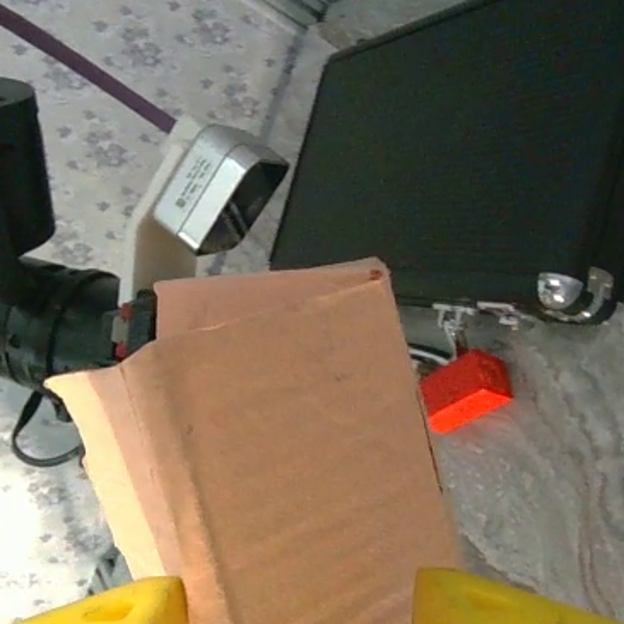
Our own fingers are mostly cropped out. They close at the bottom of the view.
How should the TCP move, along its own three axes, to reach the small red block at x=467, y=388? 10.7 cm right / 12.4 cm down / 29.1 cm forward.
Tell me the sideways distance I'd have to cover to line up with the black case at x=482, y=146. 11.4 cm right.
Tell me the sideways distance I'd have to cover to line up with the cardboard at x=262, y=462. 0.5 cm left.
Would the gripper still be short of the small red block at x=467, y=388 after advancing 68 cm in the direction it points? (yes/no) No.
